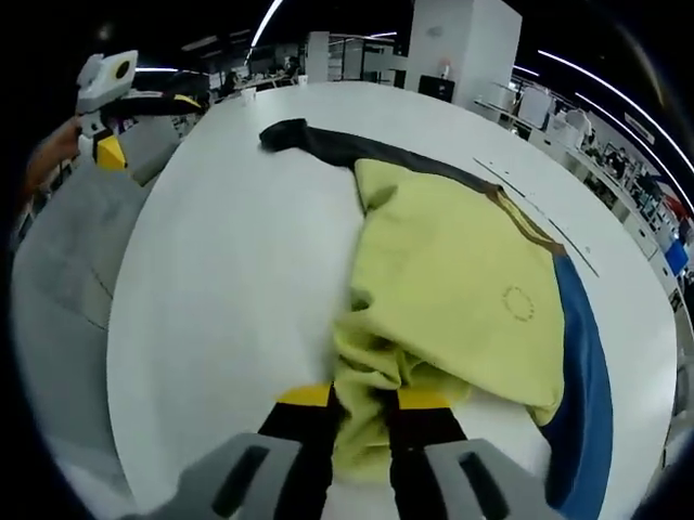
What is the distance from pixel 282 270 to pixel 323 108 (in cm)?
58.4

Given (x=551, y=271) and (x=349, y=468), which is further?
(x=551, y=271)

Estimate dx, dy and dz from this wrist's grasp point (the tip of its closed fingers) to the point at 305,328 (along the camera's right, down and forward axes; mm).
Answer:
(-45, -23, 14)

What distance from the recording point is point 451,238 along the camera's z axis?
0.163 m

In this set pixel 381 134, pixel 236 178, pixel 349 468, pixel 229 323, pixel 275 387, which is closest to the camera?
pixel 349 468

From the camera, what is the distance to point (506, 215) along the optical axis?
0.210 meters

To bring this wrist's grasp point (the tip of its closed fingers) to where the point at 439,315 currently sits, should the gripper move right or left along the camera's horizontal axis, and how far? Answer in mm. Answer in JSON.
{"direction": "right", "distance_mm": 34}

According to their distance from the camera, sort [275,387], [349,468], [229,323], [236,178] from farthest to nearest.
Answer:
[236,178] > [229,323] > [275,387] > [349,468]

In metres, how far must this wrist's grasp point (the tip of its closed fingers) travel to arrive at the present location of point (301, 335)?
0.052

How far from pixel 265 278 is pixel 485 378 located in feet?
0.538

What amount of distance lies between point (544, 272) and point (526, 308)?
6.6cm

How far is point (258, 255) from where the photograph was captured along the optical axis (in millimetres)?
177

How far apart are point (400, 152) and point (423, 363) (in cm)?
28.2

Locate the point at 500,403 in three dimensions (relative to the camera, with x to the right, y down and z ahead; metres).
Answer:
(0.091, 0.081, 0.110)

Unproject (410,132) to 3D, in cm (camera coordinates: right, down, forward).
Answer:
(10.5, -29.2, 38.5)

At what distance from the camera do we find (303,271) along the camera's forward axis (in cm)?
16.8

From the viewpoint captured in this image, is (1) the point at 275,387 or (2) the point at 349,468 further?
(1) the point at 275,387

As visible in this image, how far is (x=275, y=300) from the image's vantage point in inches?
6.01

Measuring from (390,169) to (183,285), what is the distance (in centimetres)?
23.9

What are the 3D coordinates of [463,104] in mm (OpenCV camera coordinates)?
(1173, -1935, 1805)

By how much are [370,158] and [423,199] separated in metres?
0.119

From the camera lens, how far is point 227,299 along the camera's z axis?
151 millimetres

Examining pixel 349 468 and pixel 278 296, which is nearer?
pixel 349 468

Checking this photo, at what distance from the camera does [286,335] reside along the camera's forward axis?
0.138 meters

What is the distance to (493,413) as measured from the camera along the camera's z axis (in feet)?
0.352

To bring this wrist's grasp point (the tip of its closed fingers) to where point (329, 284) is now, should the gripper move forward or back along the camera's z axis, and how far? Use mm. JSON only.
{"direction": "forward", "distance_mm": 35}

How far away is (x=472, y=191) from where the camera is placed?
22.8cm
